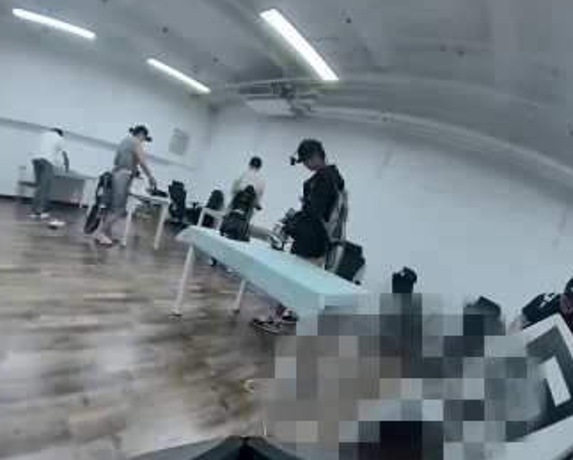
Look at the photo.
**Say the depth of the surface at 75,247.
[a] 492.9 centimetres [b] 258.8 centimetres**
[b]

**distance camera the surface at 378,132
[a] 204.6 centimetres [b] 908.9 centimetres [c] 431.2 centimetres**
[c]

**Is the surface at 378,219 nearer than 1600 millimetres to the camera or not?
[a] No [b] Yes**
[a]

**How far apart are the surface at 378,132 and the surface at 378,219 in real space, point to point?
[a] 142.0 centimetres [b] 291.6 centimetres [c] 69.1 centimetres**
[a]

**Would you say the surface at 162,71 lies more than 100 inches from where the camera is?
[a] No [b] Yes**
[b]

